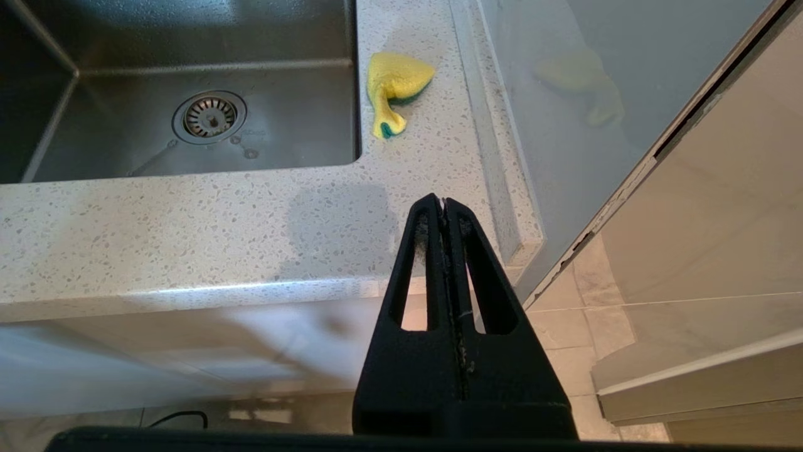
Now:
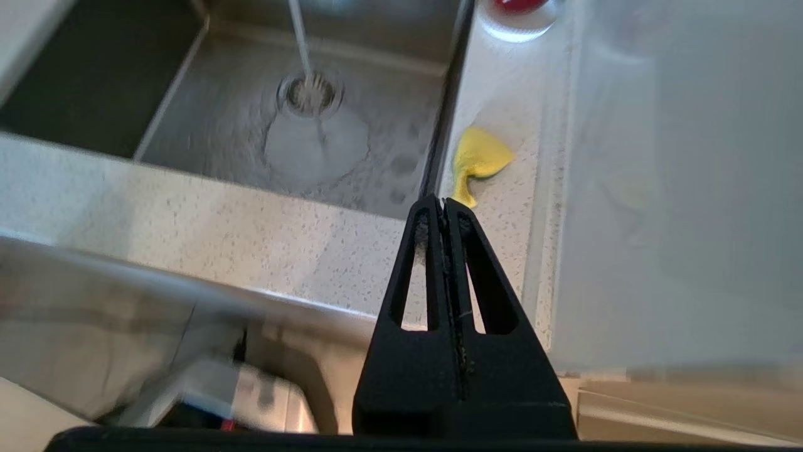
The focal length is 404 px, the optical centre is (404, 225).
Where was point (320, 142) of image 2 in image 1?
[231, 160]
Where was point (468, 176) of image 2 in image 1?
[388, 98]
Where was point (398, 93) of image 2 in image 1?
[306, 93]
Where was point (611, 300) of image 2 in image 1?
[600, 107]
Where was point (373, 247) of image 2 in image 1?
[293, 205]
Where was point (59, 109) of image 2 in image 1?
out of view
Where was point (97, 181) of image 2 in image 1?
out of view
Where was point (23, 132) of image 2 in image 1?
out of view
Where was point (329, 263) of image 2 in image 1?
[240, 238]
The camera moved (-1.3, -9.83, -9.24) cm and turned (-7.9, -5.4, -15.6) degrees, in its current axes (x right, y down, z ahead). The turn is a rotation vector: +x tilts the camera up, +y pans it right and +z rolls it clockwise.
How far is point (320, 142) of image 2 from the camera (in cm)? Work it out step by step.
In image 1: (231, 160)
Lens distortion: small
Corrected for the turn = (231, 160) rotated by (7.9, 5.4, 15.6) degrees = (299, 65)
Shift in y = 65 - 142 = -77 px
Pixels from centre = 65 - 225 = -160 px
Depth = (focal length · move down - pixels from centre · move ahead) / shift = (404 · (-9.83) - (-160) · (-9.24)) / (-77) = (-3971.32 - 1478.4) / (-77) = -5449.72 / (-77) = 70.8 cm
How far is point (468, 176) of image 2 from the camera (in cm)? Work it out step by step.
In image 1: (388, 98)
Lens distortion: small
Corrected for the turn = (388, 98) rotated by (7.9, 5.4, 15.6) degrees = (471, 39)
Shift in y = 39 - 176 = -137 px
Pixels from centre = 39 - 225 = -186 px
Depth = (focal length · move down - pixels from centre · move ahead) / shift = (404 · (-9.83) - (-186) · (-9.24)) / (-137) = (-3971.32 - 1718.64) / (-137) = -5689.96 / (-137) = 41.5 cm
